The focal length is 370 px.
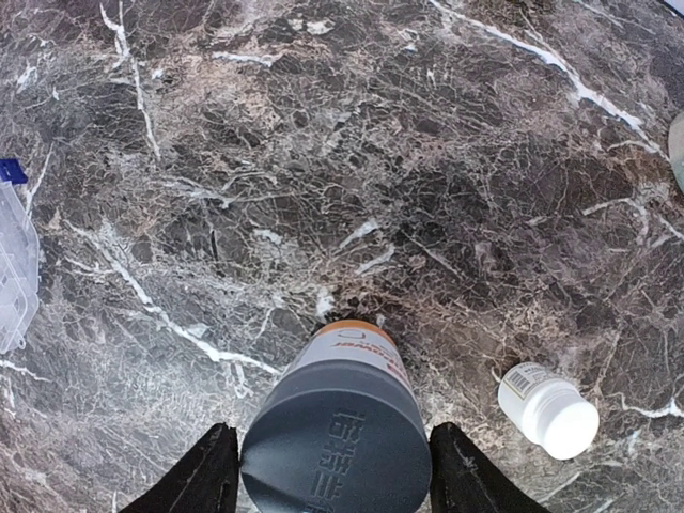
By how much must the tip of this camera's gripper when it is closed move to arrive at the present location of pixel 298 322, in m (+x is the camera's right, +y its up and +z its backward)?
(-0.018, 0.018, -0.099)

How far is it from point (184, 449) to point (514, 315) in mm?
214

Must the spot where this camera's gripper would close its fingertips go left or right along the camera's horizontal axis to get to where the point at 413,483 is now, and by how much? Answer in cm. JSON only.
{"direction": "right", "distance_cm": 2.1}

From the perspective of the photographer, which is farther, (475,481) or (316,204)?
(316,204)

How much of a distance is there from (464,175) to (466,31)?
0.312 ft

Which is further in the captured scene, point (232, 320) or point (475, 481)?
point (232, 320)

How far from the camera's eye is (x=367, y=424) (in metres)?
0.08

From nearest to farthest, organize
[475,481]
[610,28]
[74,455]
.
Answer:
[475,481]
[610,28]
[74,455]

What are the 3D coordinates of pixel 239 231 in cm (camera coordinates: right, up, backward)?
(-5.0, 1.4, -19.6)

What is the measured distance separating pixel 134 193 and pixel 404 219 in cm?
16.2

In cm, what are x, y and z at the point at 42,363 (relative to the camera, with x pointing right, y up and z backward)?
(-21.9, -8.1, -20.9)

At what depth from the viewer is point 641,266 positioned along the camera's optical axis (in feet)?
0.57

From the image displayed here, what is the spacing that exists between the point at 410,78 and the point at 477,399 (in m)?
0.18

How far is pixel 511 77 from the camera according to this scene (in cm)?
18.3

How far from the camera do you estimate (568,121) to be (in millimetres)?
179

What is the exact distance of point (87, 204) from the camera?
206mm

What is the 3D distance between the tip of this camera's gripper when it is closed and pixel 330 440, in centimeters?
1.3

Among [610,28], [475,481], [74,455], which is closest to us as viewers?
[475,481]

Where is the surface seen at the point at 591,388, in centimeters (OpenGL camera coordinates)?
(16.0, -8.1, -17.6)

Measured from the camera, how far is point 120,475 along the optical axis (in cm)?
20.3

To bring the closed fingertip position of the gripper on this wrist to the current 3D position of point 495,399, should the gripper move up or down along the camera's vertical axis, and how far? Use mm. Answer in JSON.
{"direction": "down", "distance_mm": 28}

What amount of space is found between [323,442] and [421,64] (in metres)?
0.20

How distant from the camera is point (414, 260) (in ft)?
0.61

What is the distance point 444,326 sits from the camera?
0.609ft

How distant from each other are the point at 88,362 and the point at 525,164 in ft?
0.99

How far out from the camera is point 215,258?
0.20 meters
